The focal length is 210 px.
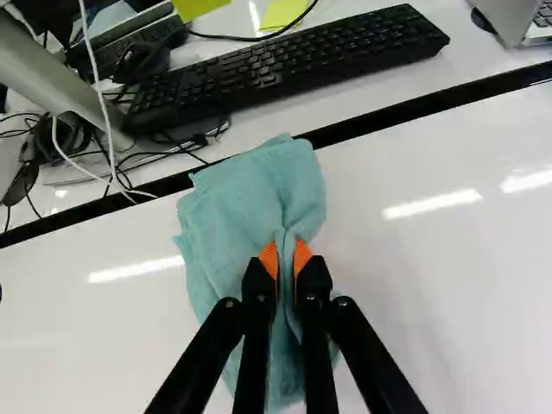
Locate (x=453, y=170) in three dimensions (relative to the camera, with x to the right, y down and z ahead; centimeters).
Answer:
(17.3, -4.6, 20.9)

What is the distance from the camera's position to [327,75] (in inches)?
10.50

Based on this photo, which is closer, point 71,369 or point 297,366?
point 297,366

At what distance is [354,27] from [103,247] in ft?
1.491

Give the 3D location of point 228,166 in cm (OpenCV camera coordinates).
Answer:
(-6.0, -5.3, 22.3)

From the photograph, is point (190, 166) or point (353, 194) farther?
point (190, 166)

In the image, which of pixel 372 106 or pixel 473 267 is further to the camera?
pixel 372 106

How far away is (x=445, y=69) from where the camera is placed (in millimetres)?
253

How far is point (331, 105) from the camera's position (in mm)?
272

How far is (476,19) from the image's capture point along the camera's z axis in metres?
0.268

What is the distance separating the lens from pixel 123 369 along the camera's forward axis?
20.5 centimetres

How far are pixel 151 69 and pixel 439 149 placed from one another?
0.460m

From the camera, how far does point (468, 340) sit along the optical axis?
0.156 m

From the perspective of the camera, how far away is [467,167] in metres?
0.207

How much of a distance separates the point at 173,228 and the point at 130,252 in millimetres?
63

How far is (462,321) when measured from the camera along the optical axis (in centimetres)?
16.2

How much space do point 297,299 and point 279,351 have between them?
2.23 inches

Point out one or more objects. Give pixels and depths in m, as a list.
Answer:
- glossy table (431, 275): 0.179 m
- black keyboard (285, 68): 0.272 m
- green towel (252, 198): 0.203 m
